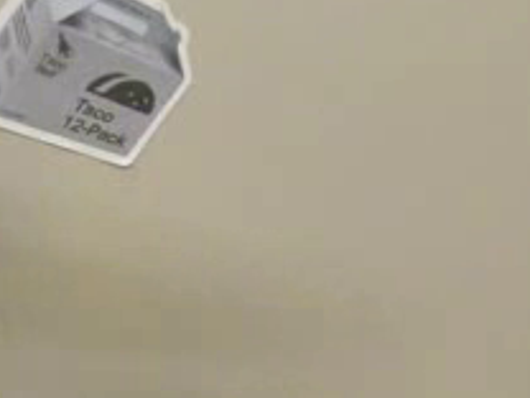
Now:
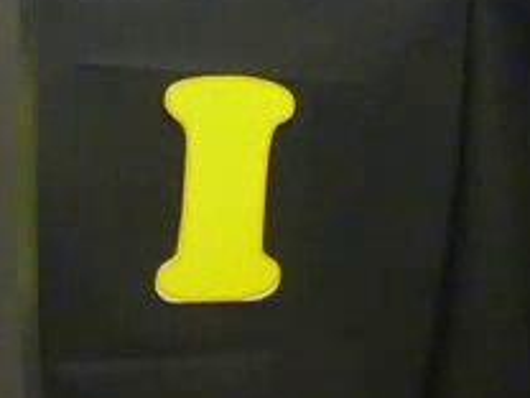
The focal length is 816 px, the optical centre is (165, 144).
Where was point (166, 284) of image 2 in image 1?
hidden
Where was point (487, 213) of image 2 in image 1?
out of view
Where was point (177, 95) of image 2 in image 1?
hidden
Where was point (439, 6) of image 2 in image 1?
out of view
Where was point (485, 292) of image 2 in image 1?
out of view
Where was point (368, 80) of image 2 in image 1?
out of view
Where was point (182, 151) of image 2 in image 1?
hidden
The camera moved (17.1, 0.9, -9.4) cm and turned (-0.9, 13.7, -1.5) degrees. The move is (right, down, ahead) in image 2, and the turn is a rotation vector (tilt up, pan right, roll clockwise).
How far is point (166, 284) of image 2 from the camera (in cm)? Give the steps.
Match in image 1: hidden, so can't triangulate
Depth ~ 103.1 cm
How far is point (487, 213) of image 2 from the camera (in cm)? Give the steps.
Match in image 1: out of view, so can't triangulate
Depth ~ 107.8 cm
